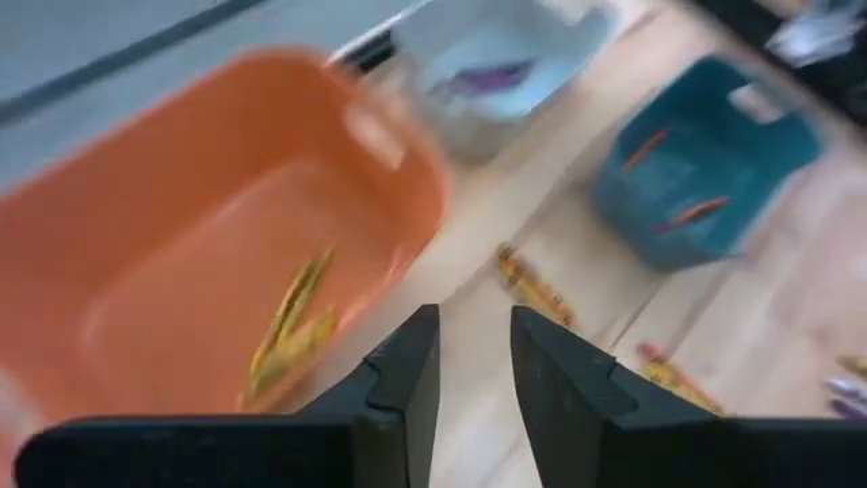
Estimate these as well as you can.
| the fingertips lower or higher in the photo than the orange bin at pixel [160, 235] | lower |
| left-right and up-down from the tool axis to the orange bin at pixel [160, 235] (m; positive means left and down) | (0.229, 0.052) |
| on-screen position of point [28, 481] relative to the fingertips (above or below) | below |
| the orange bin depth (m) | 0.343 |
